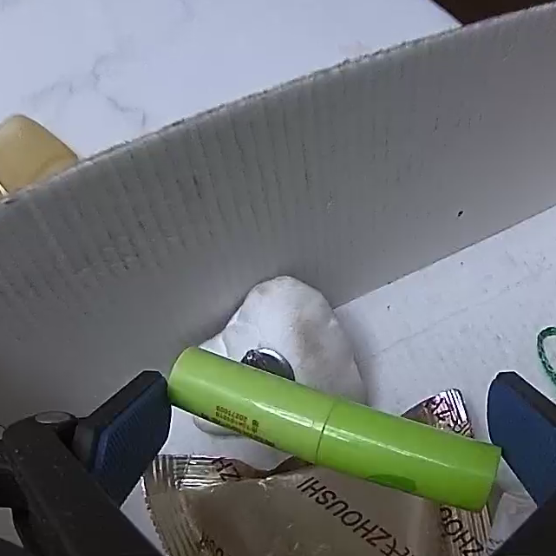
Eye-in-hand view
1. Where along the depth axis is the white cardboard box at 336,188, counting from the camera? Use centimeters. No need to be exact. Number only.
19
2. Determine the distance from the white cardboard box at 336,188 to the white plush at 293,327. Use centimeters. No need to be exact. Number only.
4
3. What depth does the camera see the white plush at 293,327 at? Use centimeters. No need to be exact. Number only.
19
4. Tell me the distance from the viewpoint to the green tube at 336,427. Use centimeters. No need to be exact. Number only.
14
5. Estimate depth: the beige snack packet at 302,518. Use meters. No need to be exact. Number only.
0.16
